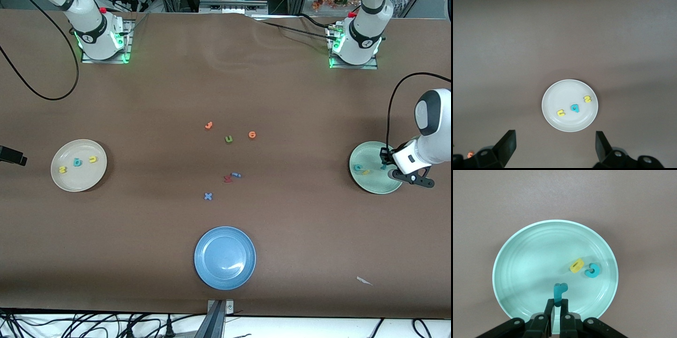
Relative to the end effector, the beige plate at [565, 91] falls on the right.
